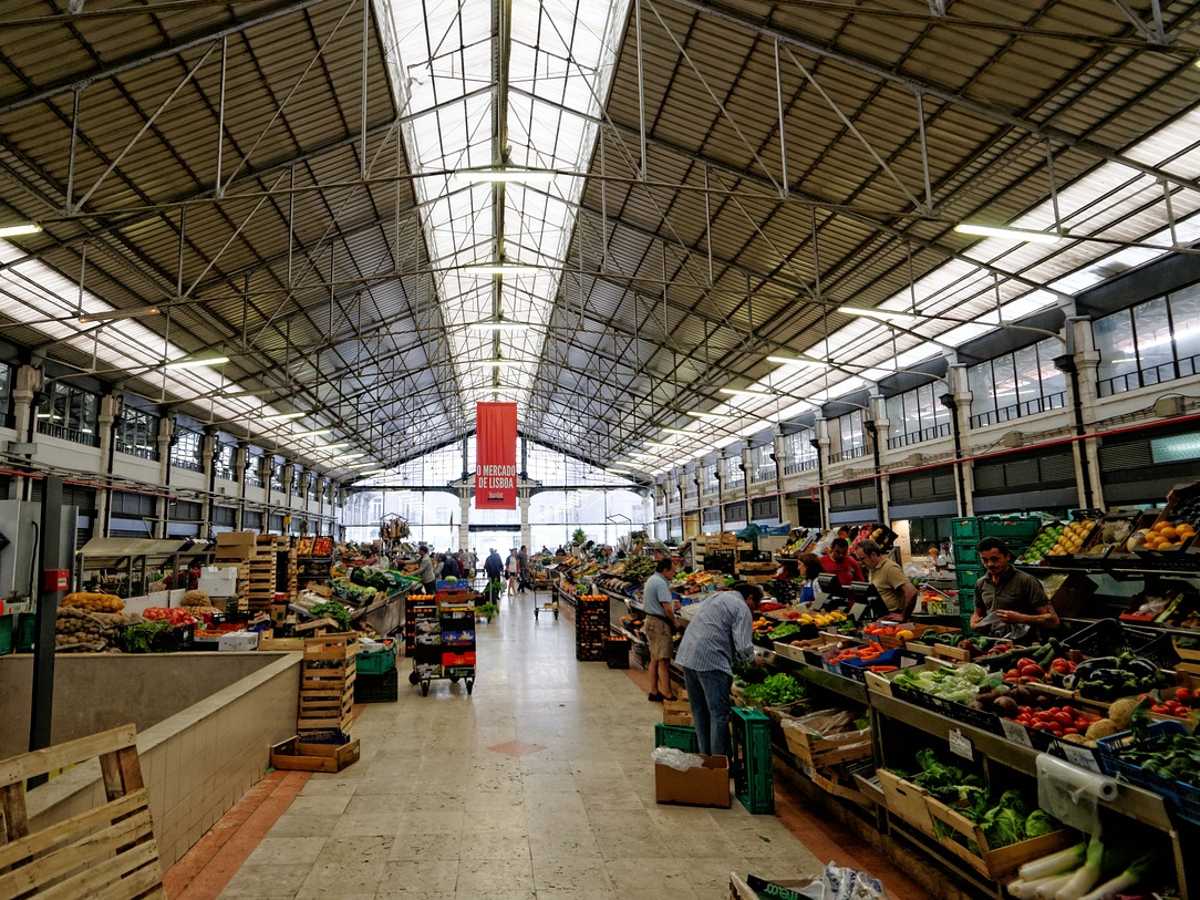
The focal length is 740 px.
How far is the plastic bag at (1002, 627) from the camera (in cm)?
509.0
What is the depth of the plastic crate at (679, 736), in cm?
563.3
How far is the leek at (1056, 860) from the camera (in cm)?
305.5
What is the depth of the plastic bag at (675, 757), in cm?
517.2
